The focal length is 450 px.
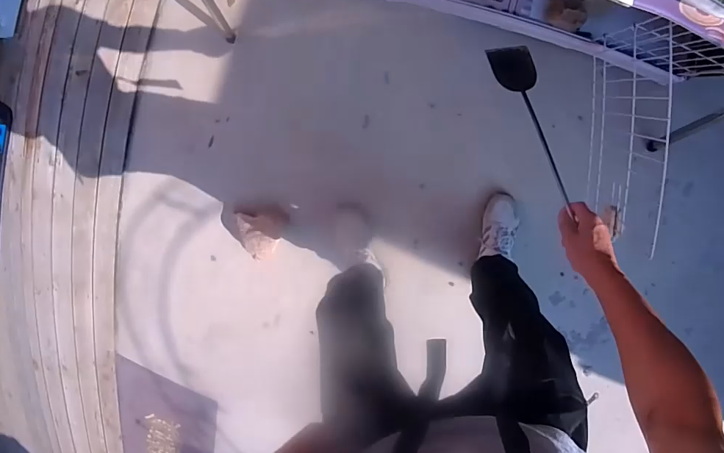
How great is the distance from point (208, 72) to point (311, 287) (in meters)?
0.746

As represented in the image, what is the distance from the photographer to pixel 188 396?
5.449 ft

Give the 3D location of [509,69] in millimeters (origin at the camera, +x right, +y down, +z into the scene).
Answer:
(271, -294, 779)

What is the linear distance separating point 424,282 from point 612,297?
87.9cm

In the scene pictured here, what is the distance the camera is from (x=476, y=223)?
1.271 meters

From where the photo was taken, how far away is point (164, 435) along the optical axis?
1.740 m

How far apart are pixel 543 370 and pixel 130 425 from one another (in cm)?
192.7

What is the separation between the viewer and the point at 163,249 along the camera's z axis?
1.460m

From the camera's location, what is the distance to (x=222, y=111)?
4.320ft

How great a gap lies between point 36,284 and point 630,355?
186.4 cm

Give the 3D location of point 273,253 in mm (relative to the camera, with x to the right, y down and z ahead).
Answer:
(-269, 82, 1360)

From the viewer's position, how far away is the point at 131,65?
129.0cm

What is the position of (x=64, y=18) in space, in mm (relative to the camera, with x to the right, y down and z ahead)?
(-1029, -679, 1164)

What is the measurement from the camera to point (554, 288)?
4.127ft

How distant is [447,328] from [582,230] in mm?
863

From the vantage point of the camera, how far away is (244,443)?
5.562 feet

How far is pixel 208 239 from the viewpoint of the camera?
141.1 cm

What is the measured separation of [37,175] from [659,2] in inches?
69.96
